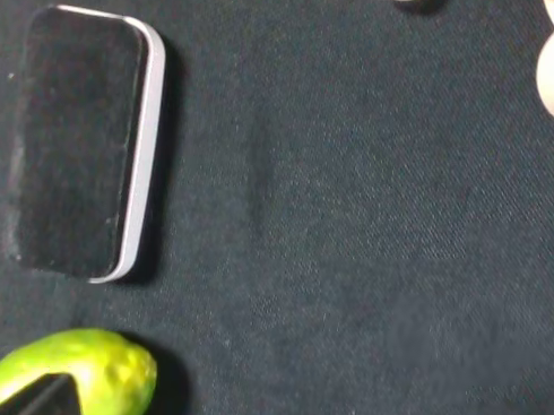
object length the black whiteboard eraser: 12 centimetres.
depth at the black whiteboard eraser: 33 centimetres.
